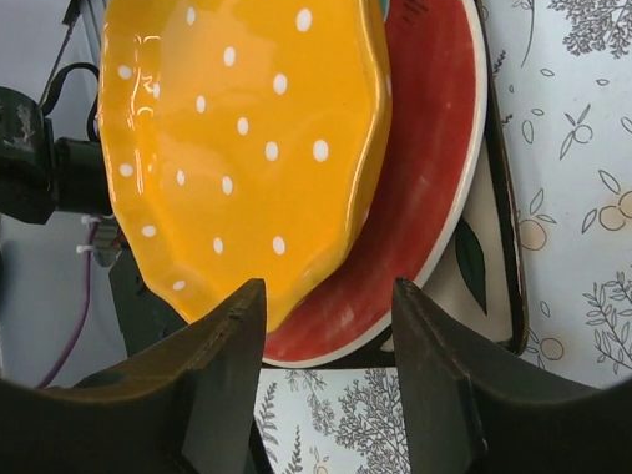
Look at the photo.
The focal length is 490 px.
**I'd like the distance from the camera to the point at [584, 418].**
4.1 centimeters, roughly.

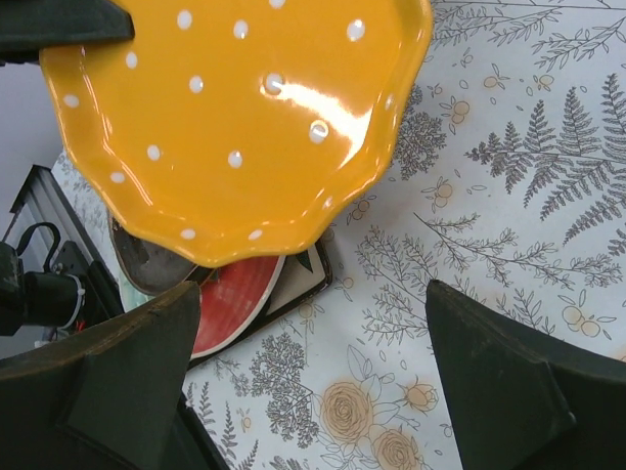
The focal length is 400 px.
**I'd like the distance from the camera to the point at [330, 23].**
16.3 centimeters, roughly.

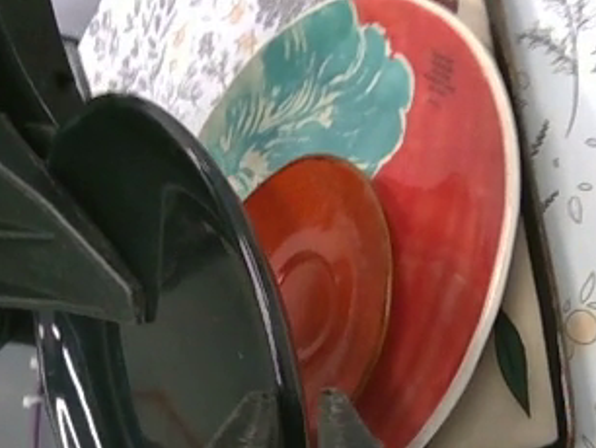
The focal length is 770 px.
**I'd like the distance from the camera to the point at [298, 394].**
14.3 centimeters, roughly.

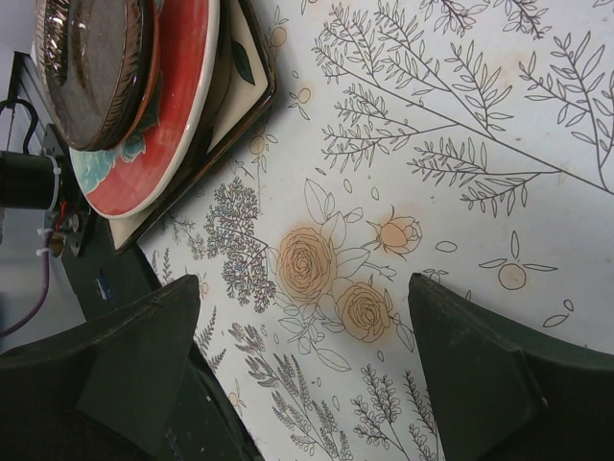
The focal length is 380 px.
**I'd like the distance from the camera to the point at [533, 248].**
12.8 centimeters, roughly.

